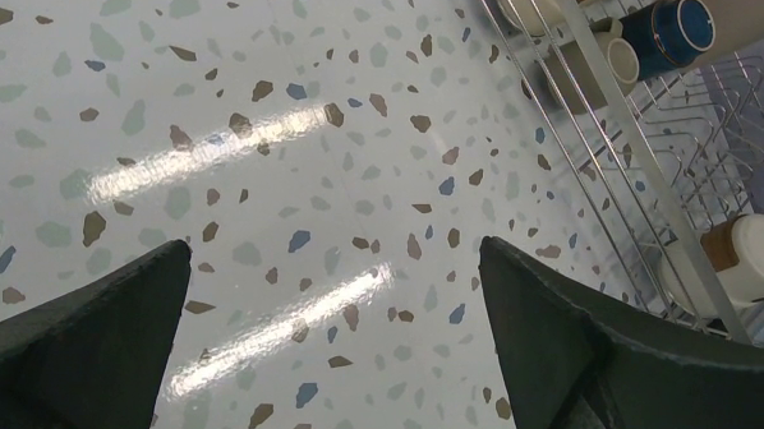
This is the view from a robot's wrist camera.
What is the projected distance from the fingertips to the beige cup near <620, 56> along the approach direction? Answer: about 26.1 cm
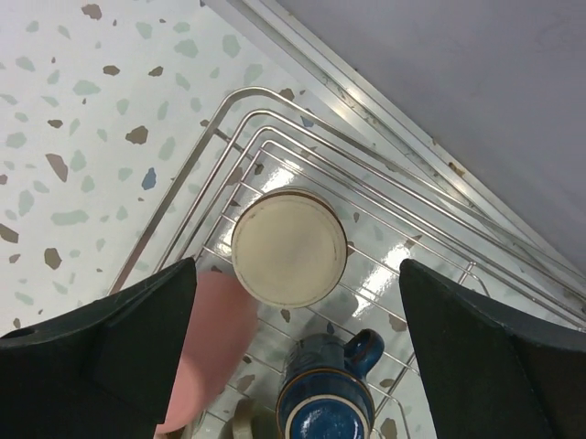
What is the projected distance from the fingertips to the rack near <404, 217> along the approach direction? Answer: about 12.4 cm
